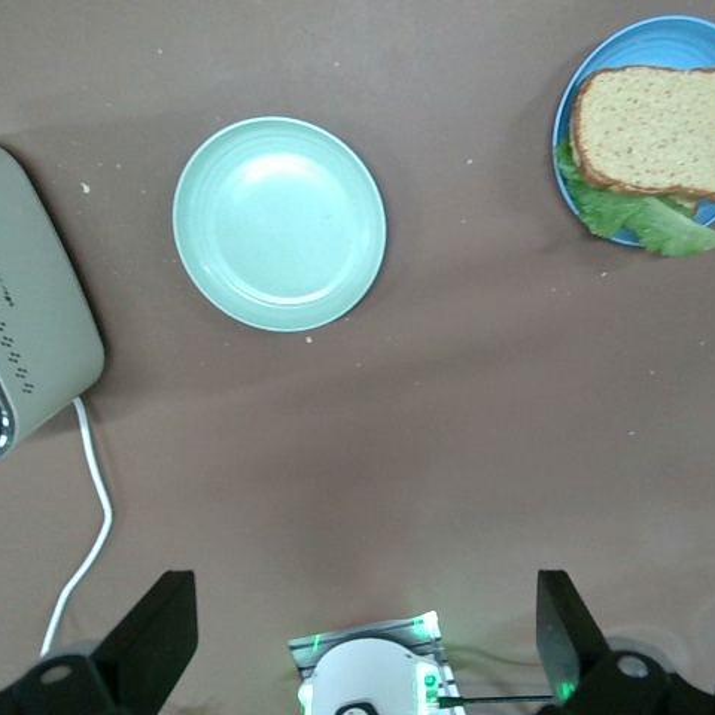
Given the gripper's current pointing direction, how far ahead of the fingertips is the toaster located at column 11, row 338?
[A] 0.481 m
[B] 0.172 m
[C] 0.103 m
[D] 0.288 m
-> D
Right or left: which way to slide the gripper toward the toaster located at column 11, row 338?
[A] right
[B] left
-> B
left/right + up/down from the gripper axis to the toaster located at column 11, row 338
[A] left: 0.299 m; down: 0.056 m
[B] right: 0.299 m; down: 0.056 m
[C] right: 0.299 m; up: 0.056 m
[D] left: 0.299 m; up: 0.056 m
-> D
